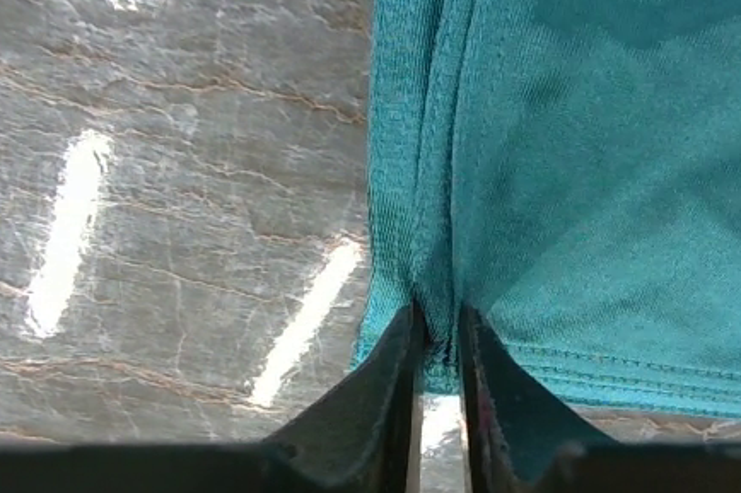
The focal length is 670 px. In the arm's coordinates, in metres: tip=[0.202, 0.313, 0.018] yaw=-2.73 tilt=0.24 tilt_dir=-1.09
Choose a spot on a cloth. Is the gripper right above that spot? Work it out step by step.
Cloth: pixel (685, 103)
Spot straight below the gripper: (440, 313)
Gap right in the picture ≈ 0.046 m
Gap up in the picture ≈ 0.050 m
Picture right, in the arm's axes = (cos(yaw), sin(yaw)) = (cos(-2.73), sin(-2.73)) = (-0.916, -0.400)
Picture up, in the arm's axes = (-sin(yaw), cos(yaw)) = (0.400, -0.916)
Move = gap right × picture right + gap up × picture up = 0.046 × (-0.916, -0.400) + 0.050 × (0.400, -0.916) = (-0.022, -0.064) m
New position = tip + move = (0.202, 0.313) + (-0.022, -0.064) = (0.180, 0.249) m
Length of the move = √((-0.022)² + (-0.064)²) = 0.068 m
Lined up (within 0.02 m)? 0.068 ≥ 0.02, so no
